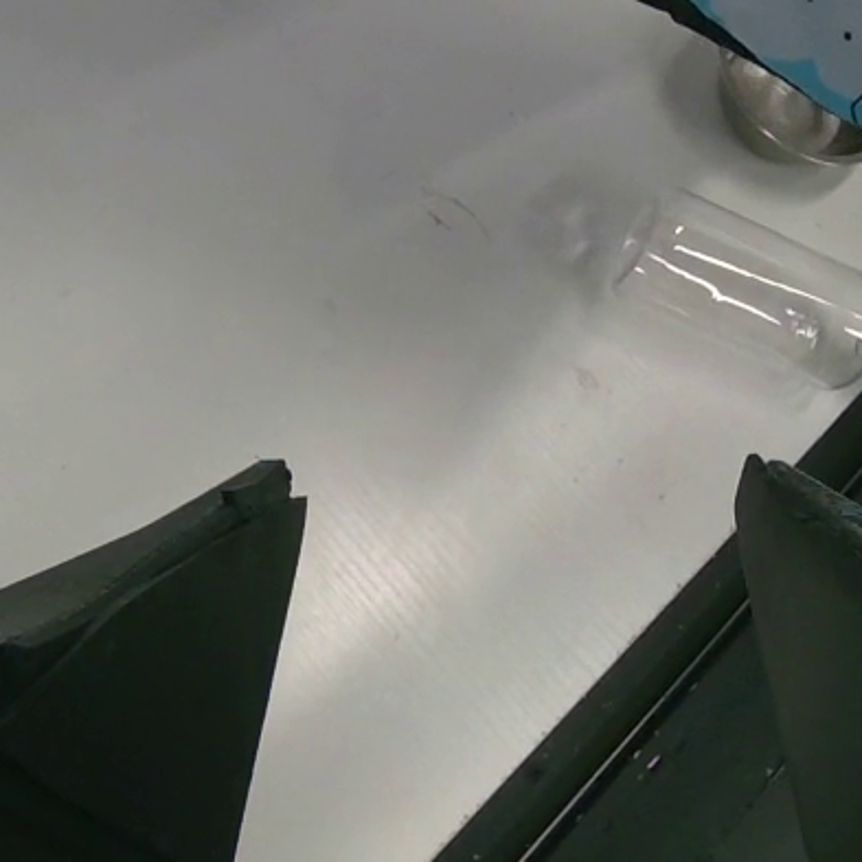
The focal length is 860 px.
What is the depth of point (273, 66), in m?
0.46
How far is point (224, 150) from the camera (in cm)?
43.9
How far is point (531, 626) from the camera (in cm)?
41.7
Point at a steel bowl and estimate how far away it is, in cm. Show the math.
Position in the image: (775, 115)
Edge pixels: (720, 86), (850, 164)
Size in pixels = sqrt((850 - 720)^2 + (164 - 86)^2) = 152 px
Real size ≈ 9.5 cm
Depth = focal length * real size / size in pixels = 860 * 9.5 / 152 = 53.8 cm
